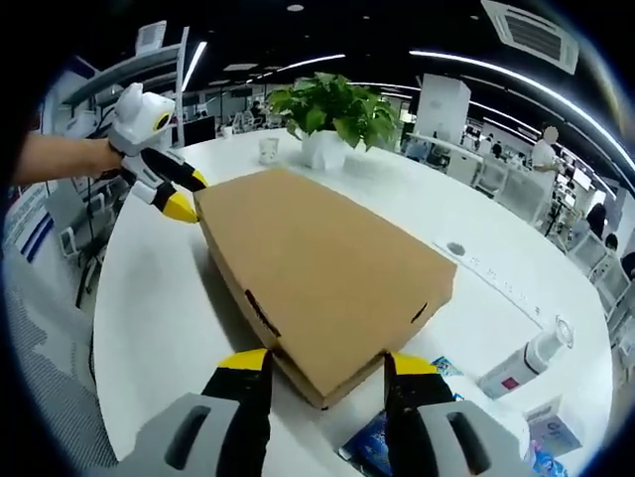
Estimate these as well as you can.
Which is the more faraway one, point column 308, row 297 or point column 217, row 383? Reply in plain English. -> Measured from the camera, the farther of point column 308, row 297 and point column 217, row 383 is point column 308, row 297.
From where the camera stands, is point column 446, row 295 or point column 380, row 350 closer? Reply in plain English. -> Of point column 446, row 295 and point column 380, row 350, nearest the camera position is point column 380, row 350.
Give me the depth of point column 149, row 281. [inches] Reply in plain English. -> The photo places point column 149, row 281 at a depth of 8.9 inches.
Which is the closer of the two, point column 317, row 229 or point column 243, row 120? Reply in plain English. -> Looking at point column 317, row 229 and point column 243, row 120, the camera sits closer to point column 317, row 229.
